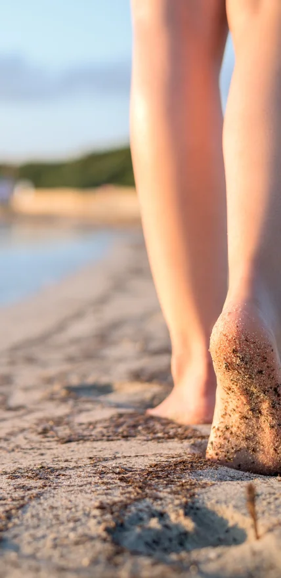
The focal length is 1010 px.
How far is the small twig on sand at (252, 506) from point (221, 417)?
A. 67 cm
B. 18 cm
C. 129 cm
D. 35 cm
B

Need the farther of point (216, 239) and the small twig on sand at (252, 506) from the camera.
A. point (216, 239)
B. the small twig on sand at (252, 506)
A

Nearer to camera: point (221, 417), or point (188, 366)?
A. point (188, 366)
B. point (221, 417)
B

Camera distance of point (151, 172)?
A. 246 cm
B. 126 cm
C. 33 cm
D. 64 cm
B

